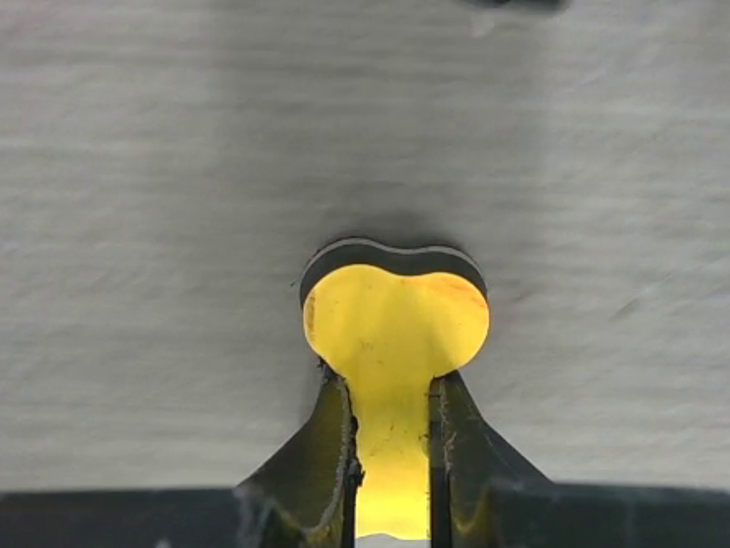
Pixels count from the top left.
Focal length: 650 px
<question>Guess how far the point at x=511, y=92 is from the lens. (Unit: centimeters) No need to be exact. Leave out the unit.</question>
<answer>13</answer>
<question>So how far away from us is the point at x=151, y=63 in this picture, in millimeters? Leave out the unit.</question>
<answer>130</answer>
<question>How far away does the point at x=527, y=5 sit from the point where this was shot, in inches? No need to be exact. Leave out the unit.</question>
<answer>5</answer>
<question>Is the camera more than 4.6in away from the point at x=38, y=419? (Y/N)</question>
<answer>Y</answer>
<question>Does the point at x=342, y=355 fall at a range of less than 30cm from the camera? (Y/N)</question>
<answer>Y</answer>
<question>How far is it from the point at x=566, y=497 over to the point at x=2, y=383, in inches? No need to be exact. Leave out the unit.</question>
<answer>6</answer>
